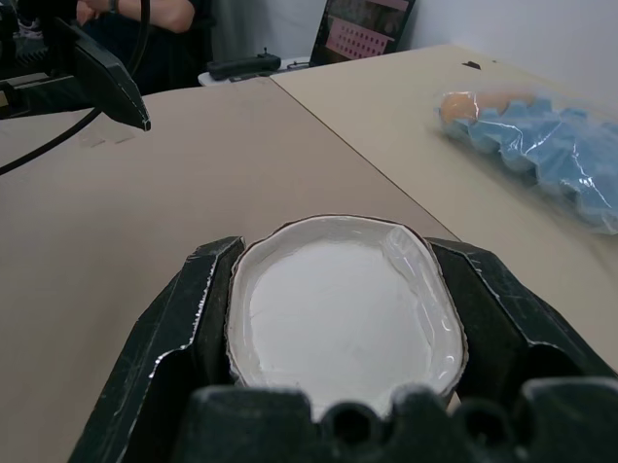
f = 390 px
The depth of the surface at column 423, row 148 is 45 cm.
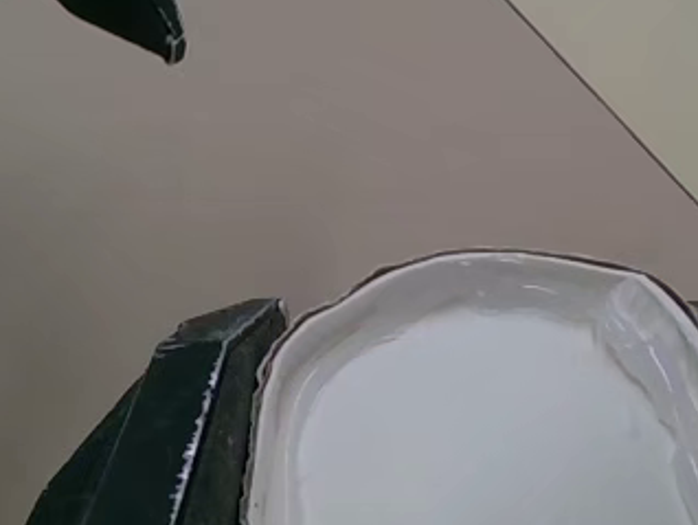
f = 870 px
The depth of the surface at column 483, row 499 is 8 cm.
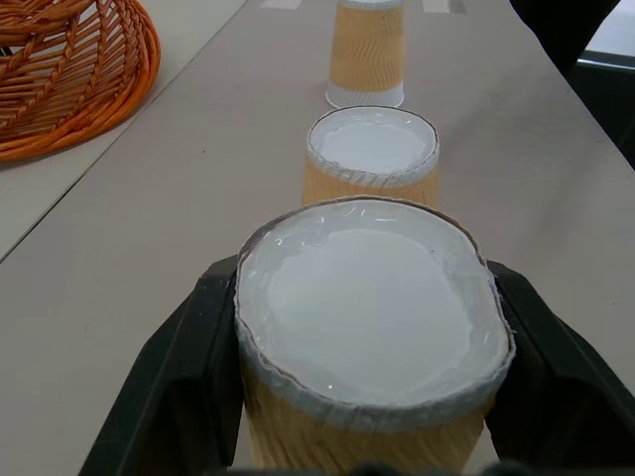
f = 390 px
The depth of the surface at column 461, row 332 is 6 cm.
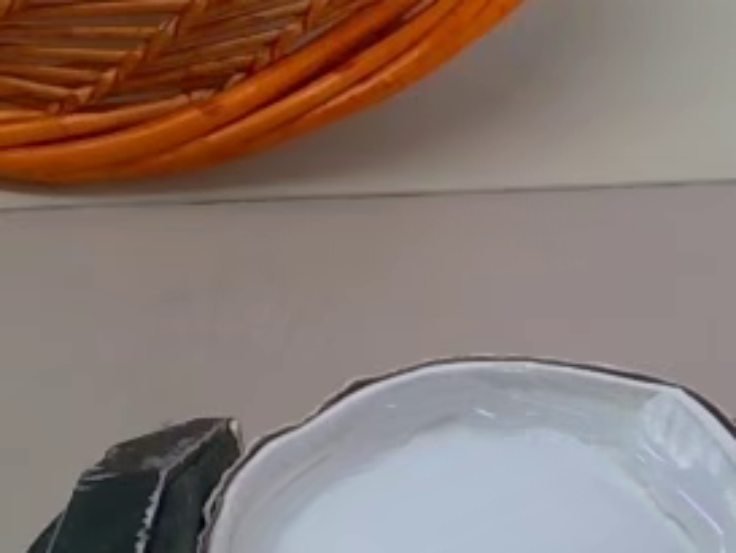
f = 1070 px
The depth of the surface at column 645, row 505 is 8 cm.
